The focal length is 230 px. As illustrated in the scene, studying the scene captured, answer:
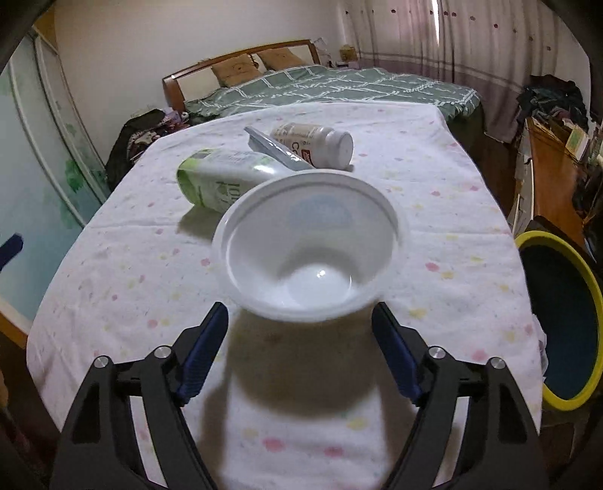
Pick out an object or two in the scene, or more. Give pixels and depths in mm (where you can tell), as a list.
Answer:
- dark bin (562, 320)
- grey tube (277, 149): 203 mm
- green-and-white bottle (222, 181): 171 mm
- desk (377, 445)
- white plastic bowl (307, 245): 138 mm

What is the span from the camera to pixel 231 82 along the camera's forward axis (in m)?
1.74

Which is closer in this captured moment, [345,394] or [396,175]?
[345,394]

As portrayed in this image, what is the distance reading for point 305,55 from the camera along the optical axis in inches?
84.40

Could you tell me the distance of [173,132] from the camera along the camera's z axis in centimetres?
160.2

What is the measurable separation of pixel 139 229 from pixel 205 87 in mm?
2281

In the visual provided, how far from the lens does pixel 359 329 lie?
121mm

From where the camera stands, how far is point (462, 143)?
40.46 inches

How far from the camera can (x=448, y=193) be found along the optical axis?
18.1 centimetres

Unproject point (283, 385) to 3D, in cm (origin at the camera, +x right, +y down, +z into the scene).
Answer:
(-0.8, 7.4, 10.8)

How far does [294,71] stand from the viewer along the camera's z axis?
1847mm

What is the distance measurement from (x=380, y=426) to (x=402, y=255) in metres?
0.09

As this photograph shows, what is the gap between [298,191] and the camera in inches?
5.17

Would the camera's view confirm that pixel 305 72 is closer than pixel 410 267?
No

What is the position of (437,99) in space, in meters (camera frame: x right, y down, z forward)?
(0.750, -0.797, 0.892)

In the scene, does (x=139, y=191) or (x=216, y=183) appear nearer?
(x=216, y=183)

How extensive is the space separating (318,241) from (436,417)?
0.365 feet

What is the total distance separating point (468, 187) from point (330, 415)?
0.753ft
